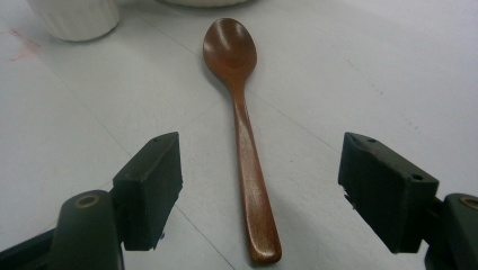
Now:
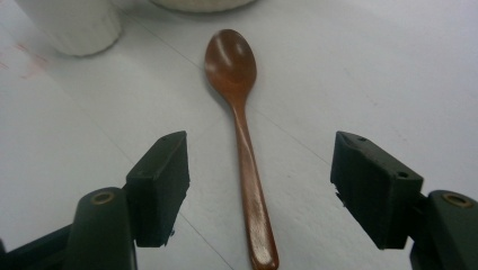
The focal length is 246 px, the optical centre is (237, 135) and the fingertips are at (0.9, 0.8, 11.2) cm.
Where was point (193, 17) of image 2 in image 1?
[193, 12]
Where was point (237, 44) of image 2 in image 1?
[237, 31]
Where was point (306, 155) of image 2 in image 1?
[310, 141]
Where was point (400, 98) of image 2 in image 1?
[407, 88]
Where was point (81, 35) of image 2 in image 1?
[77, 17]
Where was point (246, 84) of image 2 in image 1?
[245, 70]
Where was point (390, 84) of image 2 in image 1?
[396, 76]
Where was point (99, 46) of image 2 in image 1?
[95, 32]
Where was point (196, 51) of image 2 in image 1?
[195, 41]
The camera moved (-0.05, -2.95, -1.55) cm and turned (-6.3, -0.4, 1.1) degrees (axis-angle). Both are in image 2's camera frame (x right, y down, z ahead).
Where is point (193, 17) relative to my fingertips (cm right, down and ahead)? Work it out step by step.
In image 1: (193, 12)
Lens distortion: small
Corrected for the turn = (193, 12) rotated by (6.3, 0.4, -1.1) degrees = (189, -23)
Shift in y = -23 - 17 = -40 px
Pixels from centre = -23 - 135 = -158 px
Depth = (focal length * move down - pixels from centre * move ahead) / shift = (246 * (-2.95) - (-158) * (-1.55)) / (-40) = (-725.7 - 244.9) / (-40) = -970.6 / (-40) = 24.3 cm
Right of the camera: about -4.5 cm
Down from the camera: about -11.8 cm
From the fingertips = (right, down, depth) - fingertips = (-4.5, -11.8, 24.3) - (0.9, 0.8, 11.2) = (-5.4, -12.6, 13.1) cm
Is that point where the fingertips would close? no
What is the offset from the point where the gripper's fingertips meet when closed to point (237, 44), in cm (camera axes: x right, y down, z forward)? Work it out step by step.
In image 1: (237, 31)
Lens distortion: small
Corrected for the turn = (237, 31) rotated by (6.3, 0.4, -1.1) degrees = (236, -3)
Shift in y = -3 - 44 = -47 px
Pixels from centre = -3 - 135 = -138 px
Depth = (focal length * move down - pixels from centre * move ahead) / shift = (246 * (-2.95) - (-138) * (-1.55)) / (-47) = (-725.7 - 213.9) / (-47) = -939.6 / (-47) = 20.0 cm
Right of the camera = (x - centre x) * depth / focal length = (237 - 237) * 20.0 / 246 = 0.0 cm
Down from the camera = (y - centre y) * depth / focal length = (44 - 135) * 20.0 / 246 = -7.4 cm
From the fingertips = (right, down, depth) - fingertips = (0.0, -7.4, 20.0) - (0.9, 0.8, 11.2) = (-0.9, -8.2, 8.8) cm
Is that point where the fingertips would close? no
